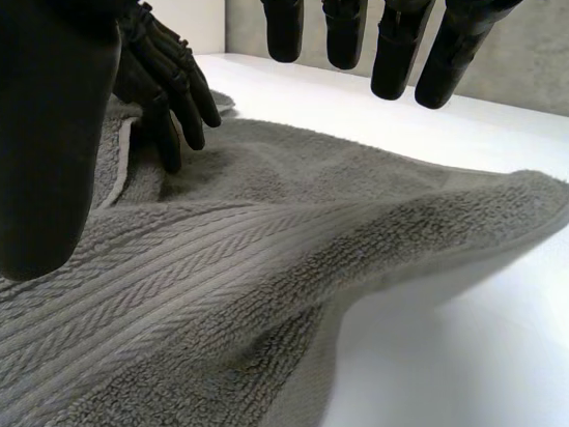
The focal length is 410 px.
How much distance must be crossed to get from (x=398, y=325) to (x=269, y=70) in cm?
68.6

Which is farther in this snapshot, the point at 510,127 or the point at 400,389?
the point at 510,127

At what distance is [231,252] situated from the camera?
0.156 meters

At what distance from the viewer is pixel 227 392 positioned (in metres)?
0.151

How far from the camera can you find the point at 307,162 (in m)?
0.342

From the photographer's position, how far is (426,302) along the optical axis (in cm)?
21.0

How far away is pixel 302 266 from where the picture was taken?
0.153 m

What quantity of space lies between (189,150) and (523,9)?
57.0cm

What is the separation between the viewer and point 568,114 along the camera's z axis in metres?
0.612

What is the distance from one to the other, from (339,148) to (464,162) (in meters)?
0.130

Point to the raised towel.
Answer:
[248, 279]

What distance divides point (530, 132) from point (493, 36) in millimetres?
209

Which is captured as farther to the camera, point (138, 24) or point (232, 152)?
point (232, 152)

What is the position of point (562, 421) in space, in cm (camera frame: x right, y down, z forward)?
(10.4, 7.8, 15.7)

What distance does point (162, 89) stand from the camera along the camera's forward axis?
9.37 inches

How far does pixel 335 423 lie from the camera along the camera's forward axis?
0.491 feet

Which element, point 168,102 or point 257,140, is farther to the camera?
point 257,140

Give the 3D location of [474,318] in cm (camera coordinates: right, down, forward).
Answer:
(9.2, 5.1, 20.2)
